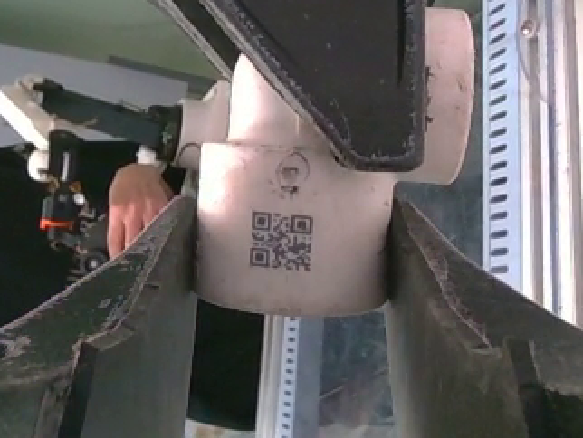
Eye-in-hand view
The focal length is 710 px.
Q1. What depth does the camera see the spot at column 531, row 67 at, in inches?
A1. approx. 16.9 in

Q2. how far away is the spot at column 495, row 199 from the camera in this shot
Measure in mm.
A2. approx. 452 mm

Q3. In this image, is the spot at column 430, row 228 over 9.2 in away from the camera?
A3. no

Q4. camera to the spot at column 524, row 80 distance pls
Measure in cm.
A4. approx. 43.4 cm

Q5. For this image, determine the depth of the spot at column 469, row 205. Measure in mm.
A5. approx. 483 mm

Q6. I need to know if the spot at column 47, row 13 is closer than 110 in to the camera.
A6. yes

